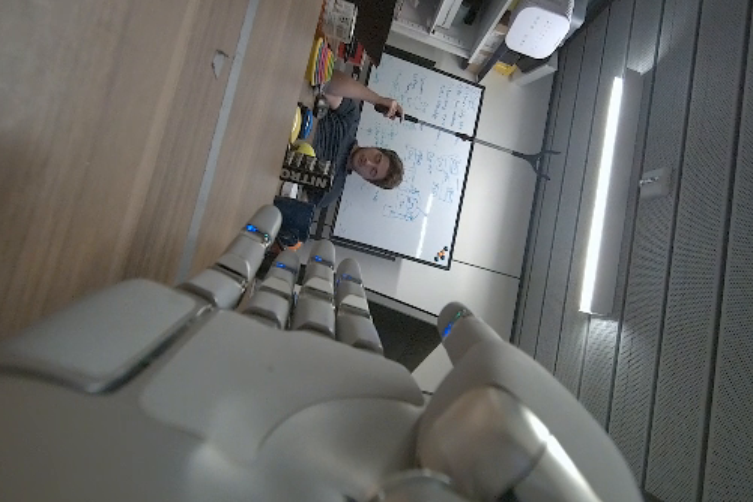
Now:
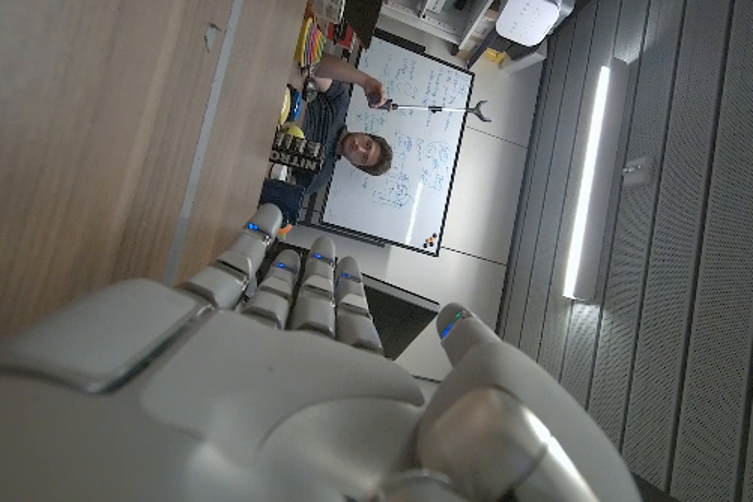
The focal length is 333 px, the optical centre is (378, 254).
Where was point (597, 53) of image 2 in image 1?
[609, 64]
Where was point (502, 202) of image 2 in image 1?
[514, 214]
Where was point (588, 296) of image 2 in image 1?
[606, 311]
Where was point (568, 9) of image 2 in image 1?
[579, 22]
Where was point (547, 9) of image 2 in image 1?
[558, 22]
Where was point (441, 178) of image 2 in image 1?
[451, 191]
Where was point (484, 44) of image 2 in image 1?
[494, 57]
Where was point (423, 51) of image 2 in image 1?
[433, 66]
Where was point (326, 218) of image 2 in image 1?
[337, 232]
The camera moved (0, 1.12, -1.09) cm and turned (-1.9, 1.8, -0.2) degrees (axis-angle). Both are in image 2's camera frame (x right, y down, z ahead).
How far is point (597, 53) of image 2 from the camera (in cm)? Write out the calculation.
Match in image 1: (609, 64)
Lens distortion: small, but non-square pixels can throw off triangulation
Estimated depth: about 205.3 cm
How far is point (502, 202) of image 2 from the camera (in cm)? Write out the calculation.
Match in image 1: (514, 214)
Lens distortion: small
Without the rotation = (514, 214) rotated by (1.9, -1.8, 0.2) degrees = (503, 204)
Parallax in y = 204 - 202 = 2 px, too small to triangulate
Estimated depth: about 250.4 cm
